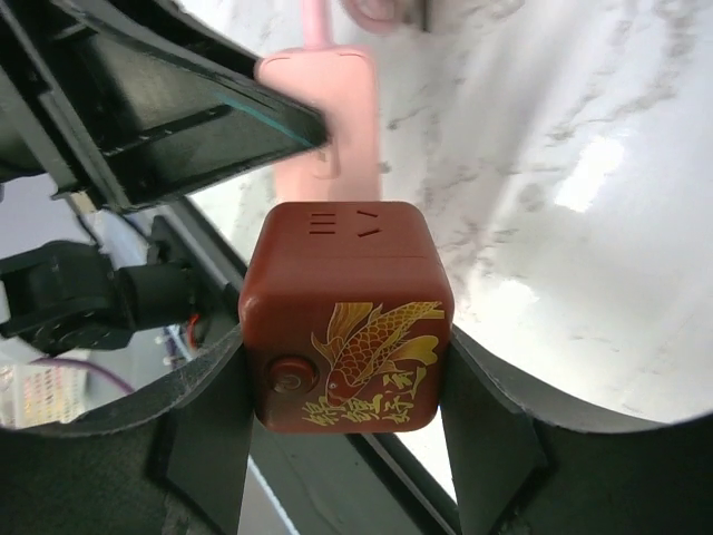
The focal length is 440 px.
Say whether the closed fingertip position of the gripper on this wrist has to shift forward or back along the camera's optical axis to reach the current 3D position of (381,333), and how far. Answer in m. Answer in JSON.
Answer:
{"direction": "back", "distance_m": 0.036}

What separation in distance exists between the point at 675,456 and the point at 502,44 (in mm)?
212

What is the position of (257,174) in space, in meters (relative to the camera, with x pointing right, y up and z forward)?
(-0.079, 0.077, 0.355)

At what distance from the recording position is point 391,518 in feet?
0.934

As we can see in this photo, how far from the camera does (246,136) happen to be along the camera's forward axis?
0.162 metres

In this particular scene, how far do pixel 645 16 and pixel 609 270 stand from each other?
0.100m

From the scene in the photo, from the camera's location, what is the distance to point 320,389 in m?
0.121

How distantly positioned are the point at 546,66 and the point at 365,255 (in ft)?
0.463

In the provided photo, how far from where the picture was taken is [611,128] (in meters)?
0.179

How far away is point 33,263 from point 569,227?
0.370 meters

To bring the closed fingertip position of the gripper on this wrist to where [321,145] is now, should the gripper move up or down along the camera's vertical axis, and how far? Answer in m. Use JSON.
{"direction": "up", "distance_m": 0.067}

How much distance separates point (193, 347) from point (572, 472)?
43.5 cm

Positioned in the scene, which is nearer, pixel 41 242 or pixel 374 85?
pixel 374 85

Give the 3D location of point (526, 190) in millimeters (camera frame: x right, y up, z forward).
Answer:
(81, 37, 206)

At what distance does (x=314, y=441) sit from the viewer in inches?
13.03

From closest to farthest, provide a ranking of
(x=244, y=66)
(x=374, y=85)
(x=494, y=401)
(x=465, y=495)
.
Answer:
(x=494, y=401) < (x=465, y=495) < (x=374, y=85) < (x=244, y=66)

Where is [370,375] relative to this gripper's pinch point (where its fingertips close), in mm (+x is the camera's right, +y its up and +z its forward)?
(6, -8, -30)

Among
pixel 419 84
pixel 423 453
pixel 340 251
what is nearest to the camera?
pixel 340 251

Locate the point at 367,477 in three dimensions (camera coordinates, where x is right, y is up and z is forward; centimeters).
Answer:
(0.9, -14.3, 29.8)

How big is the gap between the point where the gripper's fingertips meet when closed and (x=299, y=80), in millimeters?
92

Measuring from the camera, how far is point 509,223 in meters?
0.213

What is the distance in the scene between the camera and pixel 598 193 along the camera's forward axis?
0.184m

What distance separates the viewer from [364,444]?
11.95 inches

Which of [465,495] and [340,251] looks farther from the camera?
[340,251]

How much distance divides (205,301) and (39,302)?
5.24 inches

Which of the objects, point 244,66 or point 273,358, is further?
point 244,66

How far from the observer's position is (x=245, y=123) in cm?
16.0
